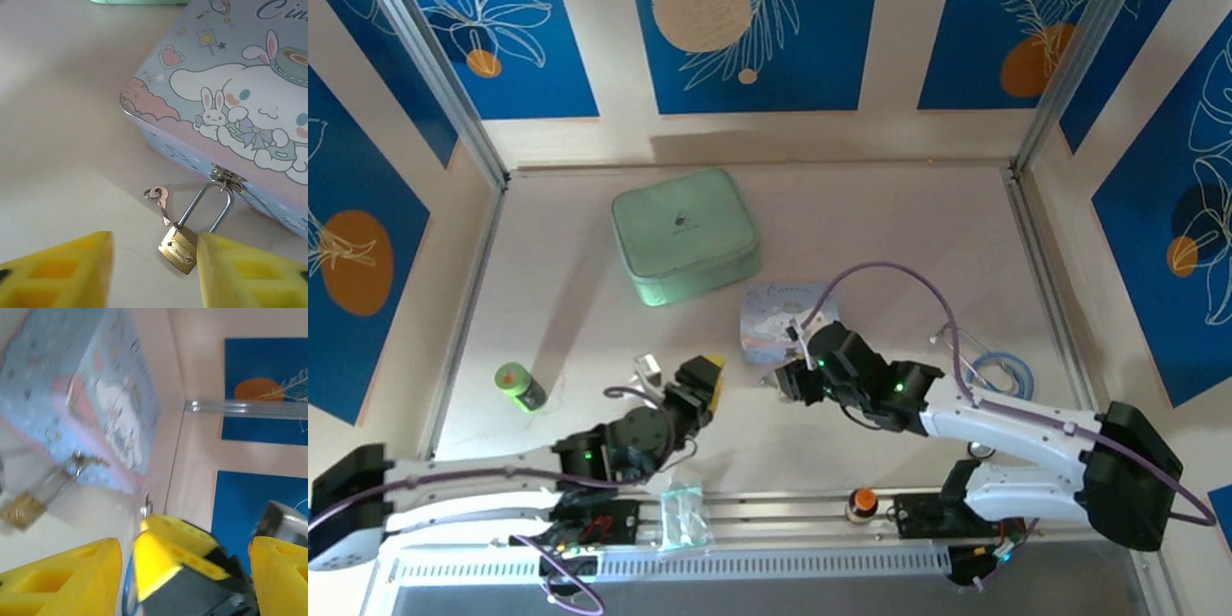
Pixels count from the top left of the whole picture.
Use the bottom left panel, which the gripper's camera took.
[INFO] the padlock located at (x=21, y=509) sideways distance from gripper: Left: 13.1 cm
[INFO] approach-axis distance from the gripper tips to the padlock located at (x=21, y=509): 10.4 cm
